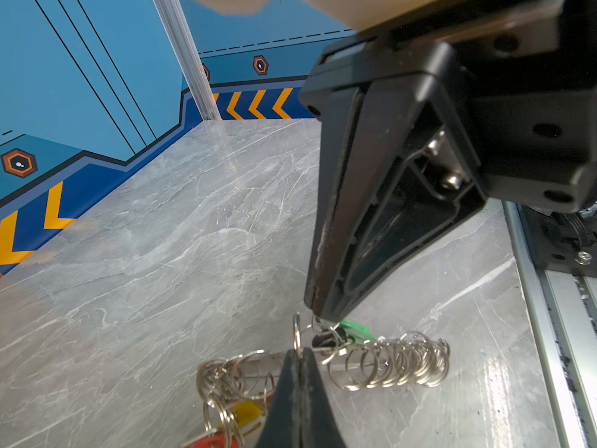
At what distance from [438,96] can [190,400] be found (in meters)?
0.284

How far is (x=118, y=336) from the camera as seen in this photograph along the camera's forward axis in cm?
29.4

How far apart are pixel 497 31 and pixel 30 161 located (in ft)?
2.194

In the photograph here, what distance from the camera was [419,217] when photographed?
107 mm

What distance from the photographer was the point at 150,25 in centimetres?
61.6

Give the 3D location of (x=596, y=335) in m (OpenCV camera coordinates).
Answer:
(0.254, 0.088, 0.213)

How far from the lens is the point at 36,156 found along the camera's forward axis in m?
0.462

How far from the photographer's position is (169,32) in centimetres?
65.6

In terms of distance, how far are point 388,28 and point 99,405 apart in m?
0.356

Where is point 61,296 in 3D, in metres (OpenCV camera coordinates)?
(-0.333, 0.095, 0.355)

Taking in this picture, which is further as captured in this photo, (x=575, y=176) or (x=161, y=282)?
(x=161, y=282)

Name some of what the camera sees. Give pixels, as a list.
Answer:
- yellow tag [247, 411]
- green tag [356, 331]
- red-orange tag [214, 439]

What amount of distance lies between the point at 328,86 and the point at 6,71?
61.9 centimetres

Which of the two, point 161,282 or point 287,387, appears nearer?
point 287,387

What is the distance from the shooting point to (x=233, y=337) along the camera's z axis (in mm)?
268

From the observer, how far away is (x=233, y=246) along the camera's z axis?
0.362 metres

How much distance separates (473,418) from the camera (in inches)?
7.50

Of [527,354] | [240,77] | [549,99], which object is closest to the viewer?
[549,99]
